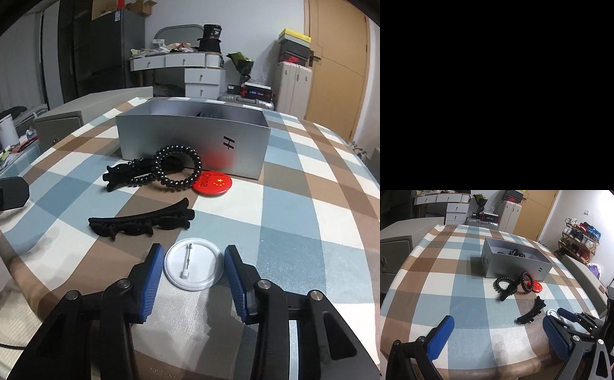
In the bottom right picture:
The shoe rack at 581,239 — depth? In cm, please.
104.4 centimetres.

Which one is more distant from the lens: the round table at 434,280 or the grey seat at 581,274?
The grey seat.

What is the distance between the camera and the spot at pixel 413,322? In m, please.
0.116 metres.

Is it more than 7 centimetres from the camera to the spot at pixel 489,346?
Yes.

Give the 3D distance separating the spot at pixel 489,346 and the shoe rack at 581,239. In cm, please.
172.8 centimetres.

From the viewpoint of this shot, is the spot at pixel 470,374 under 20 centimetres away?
Yes.

